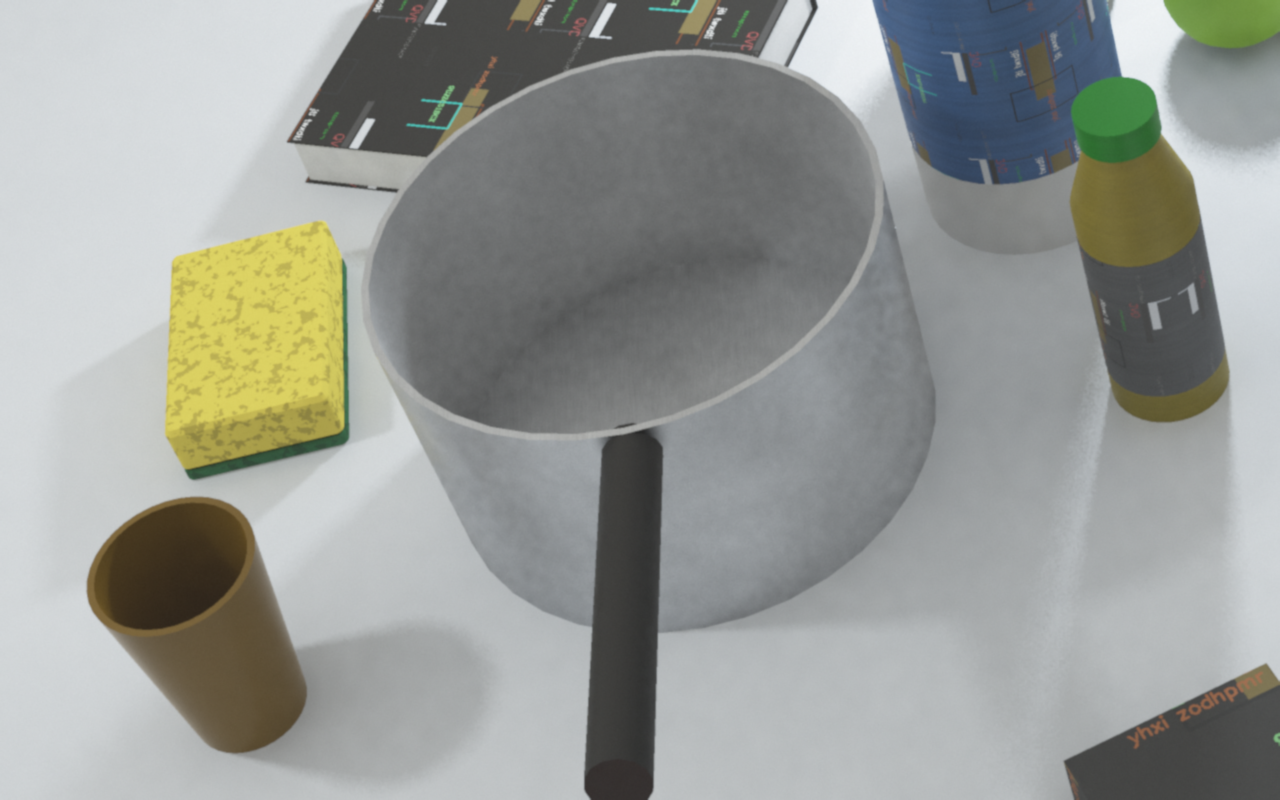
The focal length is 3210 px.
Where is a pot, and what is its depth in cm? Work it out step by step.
Position in the image: (646, 310)
Opposite edges: (543, 81), (791, 598)
Size in pixels = sqrt((791 - 543)^2 + (598 - 81)^2) = 573 px
Actual size ≈ 22.8 cm
Depth = focal length * actual size / size in pixels = 3210 * 22.8 / 573 = 127.7 cm
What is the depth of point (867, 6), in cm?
141.4
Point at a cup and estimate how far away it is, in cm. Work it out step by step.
Position in the image: (216, 651)
Opposite edges: (130, 519), (299, 716)
Size in pixels = sqrt((299 - 130)^2 + (716 - 519)^2) = 260 px
Actual size ≈ 10.0 cm
Depth = focal length * actual size / size in pixels = 3210 * 10.0 / 260 = 123.5 cm
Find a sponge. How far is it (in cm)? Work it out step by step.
Position in the image: (257, 351)
Opposite edges: (168, 351), (347, 349)
Size in pixels = sqrt((347 - 168)^2 + (351 - 349)^2) = 179 px
Actual size ≈ 7.4 cm
Depth = focal length * actual size / size in pixels = 3210 * 7.4 / 179 = 132.7 cm
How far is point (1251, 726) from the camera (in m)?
1.073
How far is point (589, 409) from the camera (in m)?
1.287
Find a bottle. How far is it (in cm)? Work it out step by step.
Position in the image: (1145, 256)
Opposite edges: (1082, 261), (1204, 237)
Size in pixels = sqrt((1204 - 1082)^2 + (261 - 237)^2) = 124 px
Actual size ≈ 4.5 cm
Depth = focal length * actual size / size in pixels = 3210 * 4.5 / 124 = 116.5 cm
